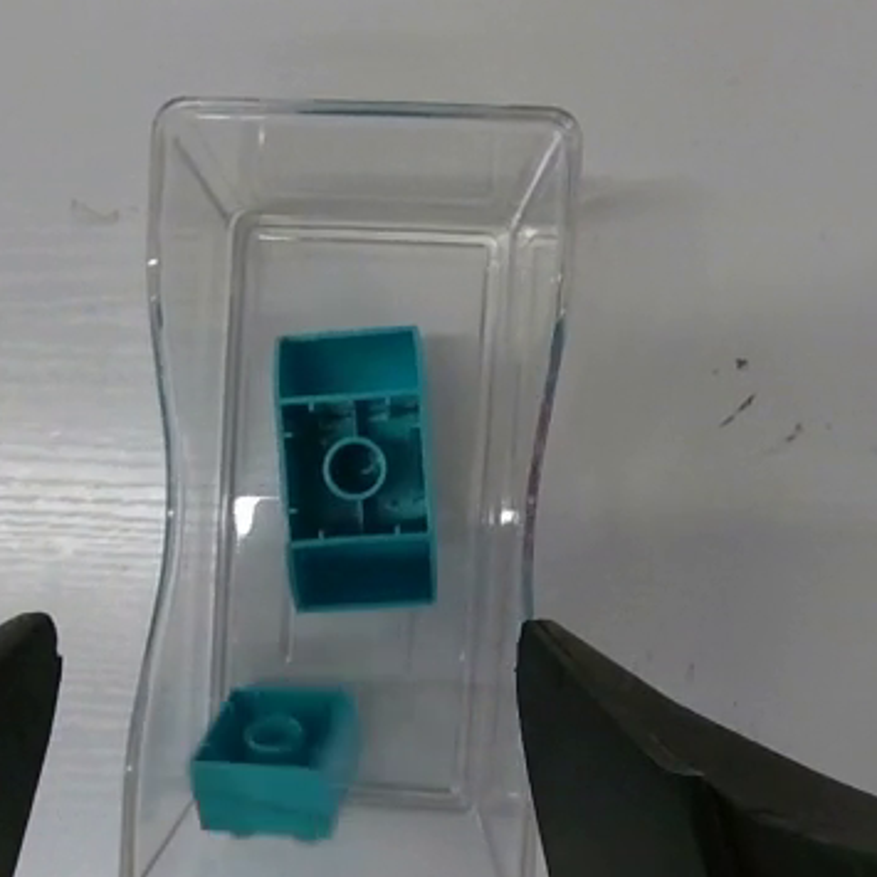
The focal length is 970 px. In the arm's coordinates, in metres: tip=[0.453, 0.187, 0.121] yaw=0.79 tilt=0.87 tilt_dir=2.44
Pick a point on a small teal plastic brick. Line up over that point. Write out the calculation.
Small teal plastic brick: at (352, 386)
Going straight down, the gripper lands at: (324, 605)
Gap right in the image ≈ 0.006 m
Gap up in the image ≈ 0.047 m
Image right, in the arm's axes = (cos(yaw), sin(yaw)) = (cos(0.79), sin(0.79)) = (0.704, 0.710)
Image up, in the arm's axes = (-sin(yaw), cos(yaw)) = (-0.710, 0.704)
Move = gap right · image right + gap up · image up = 0.006 · (0.704, 0.710) + 0.047 · (-0.710, 0.704) = (-0.029, 0.037) m
New position = tip + move = (0.453, 0.187) + (-0.029, 0.037) = (0.424, 0.224) m
Distance to move = √((-0.029)² + 0.037²) = 0.047 m
Lined up already (within 0.02 m)? 0.047 ≥ 0.02, so no
